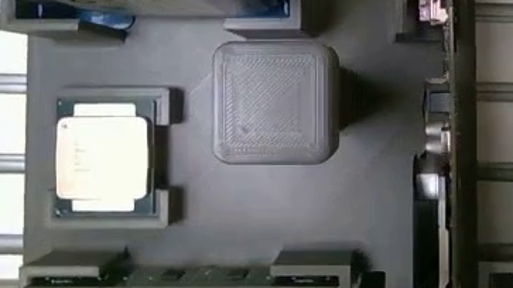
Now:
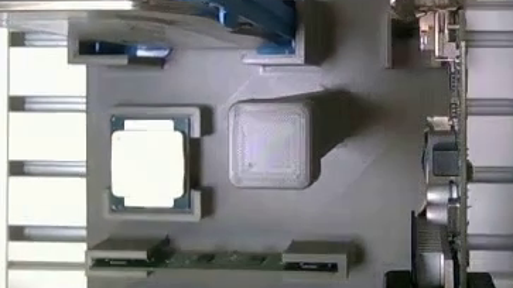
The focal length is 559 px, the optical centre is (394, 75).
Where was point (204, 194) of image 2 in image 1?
[172, 194]
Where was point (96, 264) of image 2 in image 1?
[34, 284]
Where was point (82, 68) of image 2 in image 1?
[22, 41]
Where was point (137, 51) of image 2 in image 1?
[92, 18]
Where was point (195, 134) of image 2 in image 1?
[163, 121]
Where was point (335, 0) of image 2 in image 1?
out of view
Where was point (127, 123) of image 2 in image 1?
[78, 108]
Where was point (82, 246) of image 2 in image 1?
[17, 260]
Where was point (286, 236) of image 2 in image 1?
[274, 245]
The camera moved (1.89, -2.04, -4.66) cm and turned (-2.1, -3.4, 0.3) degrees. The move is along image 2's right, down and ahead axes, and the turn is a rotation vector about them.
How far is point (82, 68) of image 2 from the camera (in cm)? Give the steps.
Same point in image 1: (22, 41)
Lens distortion: too large to triangulate
Depth by eye: about 32.9 cm
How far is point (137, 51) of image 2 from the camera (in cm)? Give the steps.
Same point in image 1: (92, 18)
Lens distortion: small
Corrected for the turn = (92, 18) rotated by (2.1, 3.4, -0.3) degrees = (132, 1)
Disparity in y = 1 - 51 = -50 px
Pixels from centre = 1 - 75 = -74 px
Depth = (focal length * move down - pixels from centre * move ahead) / disparity = (559 * (-2.04) - (-74) * (-4.66)) / (-50) = (-1140.36 - 344.84) / (-50) = -1485.2 / (-50) = 29.7 cm
